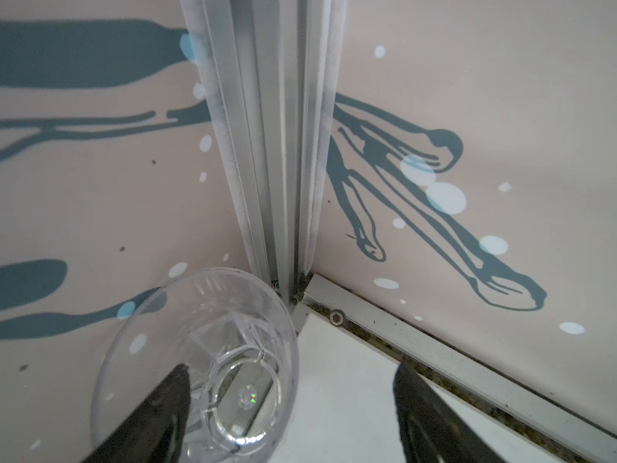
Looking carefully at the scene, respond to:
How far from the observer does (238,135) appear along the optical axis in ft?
0.399

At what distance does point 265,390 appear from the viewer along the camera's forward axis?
0.587 feet

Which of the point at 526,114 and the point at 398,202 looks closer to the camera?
the point at 526,114

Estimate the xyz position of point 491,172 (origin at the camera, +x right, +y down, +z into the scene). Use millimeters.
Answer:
(79, -24, 119)

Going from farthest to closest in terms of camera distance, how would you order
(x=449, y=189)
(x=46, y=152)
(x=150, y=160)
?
(x=449, y=189), (x=150, y=160), (x=46, y=152)

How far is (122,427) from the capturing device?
0.064m

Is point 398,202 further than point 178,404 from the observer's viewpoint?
Yes

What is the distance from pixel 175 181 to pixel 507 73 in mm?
131

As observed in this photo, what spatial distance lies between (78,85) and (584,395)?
11.98 inches

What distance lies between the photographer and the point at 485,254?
0.491ft

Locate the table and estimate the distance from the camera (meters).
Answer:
(341, 401), 0.177 meters

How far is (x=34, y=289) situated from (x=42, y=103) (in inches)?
2.09

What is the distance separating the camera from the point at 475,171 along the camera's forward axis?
0.399ft

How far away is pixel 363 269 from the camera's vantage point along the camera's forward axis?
0.689 ft

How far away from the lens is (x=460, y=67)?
0.320 feet

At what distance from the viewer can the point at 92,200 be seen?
0.265 ft

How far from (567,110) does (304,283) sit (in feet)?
0.628

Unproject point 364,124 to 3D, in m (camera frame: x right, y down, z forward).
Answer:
(0.027, -0.049, 0.129)
